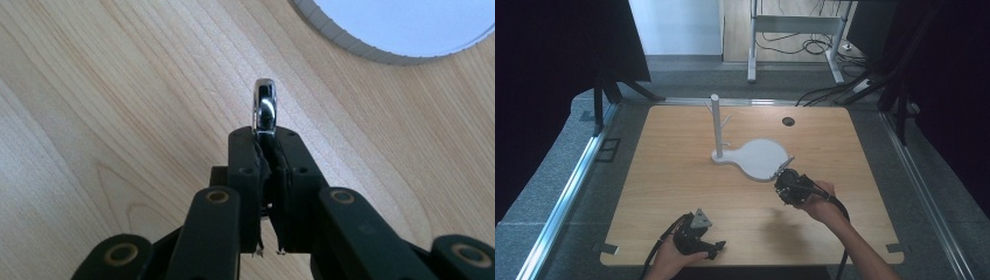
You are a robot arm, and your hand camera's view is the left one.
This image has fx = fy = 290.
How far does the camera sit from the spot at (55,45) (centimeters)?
15.0 cm
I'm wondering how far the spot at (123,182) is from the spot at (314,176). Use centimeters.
11.5 cm
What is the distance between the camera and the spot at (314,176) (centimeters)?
8.0 cm
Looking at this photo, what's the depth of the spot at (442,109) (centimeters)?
19.2 cm
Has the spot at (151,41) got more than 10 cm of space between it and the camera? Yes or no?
yes
